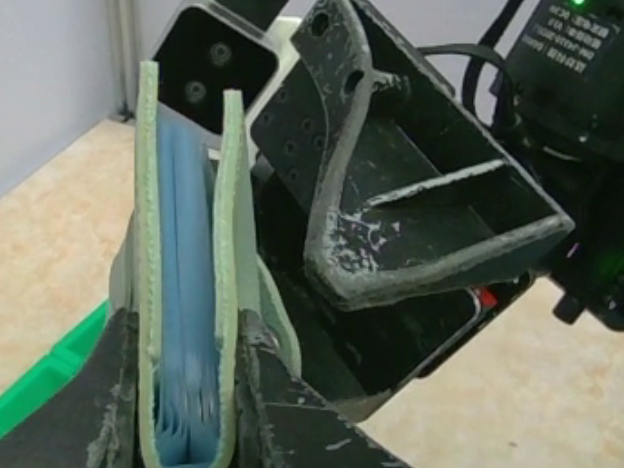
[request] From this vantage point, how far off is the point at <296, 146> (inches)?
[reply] approx. 10.1 in
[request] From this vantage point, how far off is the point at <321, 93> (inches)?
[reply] approx. 8.9 in
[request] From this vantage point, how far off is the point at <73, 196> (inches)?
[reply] approx. 35.9 in
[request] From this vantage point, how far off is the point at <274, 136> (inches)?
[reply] approx. 10.5 in
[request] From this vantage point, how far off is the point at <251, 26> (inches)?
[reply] approx. 11.1 in
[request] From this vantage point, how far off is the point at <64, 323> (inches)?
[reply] approx. 29.3 in
